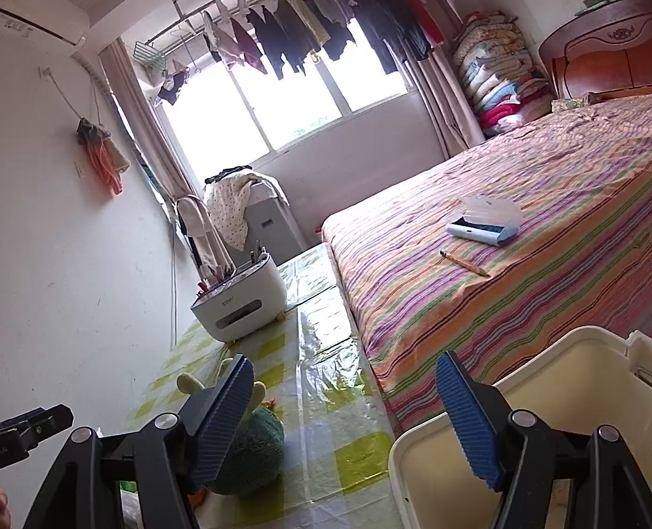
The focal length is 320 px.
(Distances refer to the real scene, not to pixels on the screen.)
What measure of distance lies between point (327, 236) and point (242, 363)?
4.133 feet

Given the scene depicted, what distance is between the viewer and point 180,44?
194.2 cm

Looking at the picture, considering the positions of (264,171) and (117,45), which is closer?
(117,45)

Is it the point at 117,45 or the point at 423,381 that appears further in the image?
the point at 117,45

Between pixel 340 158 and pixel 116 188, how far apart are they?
200.2cm

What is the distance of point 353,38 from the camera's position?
1.963 m

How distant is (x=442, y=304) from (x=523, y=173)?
0.573m

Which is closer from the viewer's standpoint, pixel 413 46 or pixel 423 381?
pixel 423 381

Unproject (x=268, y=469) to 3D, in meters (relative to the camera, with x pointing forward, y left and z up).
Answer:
(0.227, 0.051, -0.172)

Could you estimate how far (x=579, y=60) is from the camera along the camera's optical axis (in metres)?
1.309

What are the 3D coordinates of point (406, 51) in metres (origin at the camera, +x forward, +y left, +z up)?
(2.150, -0.630, 1.772)

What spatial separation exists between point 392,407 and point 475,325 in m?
0.146

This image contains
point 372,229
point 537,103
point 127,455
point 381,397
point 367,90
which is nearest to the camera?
point 127,455

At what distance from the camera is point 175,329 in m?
1.302

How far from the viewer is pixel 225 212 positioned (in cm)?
218.9

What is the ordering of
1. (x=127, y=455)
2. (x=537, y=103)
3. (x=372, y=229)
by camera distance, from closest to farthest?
(x=127, y=455) < (x=372, y=229) < (x=537, y=103)

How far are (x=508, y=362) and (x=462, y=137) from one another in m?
2.730

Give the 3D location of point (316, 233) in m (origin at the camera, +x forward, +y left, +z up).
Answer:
(2.914, 0.084, 0.282)

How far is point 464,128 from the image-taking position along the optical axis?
2.474 m

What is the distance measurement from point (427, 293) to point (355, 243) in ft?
1.710

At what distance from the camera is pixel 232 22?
5.949 ft

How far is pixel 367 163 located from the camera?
2802 mm

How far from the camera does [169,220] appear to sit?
1.757 meters
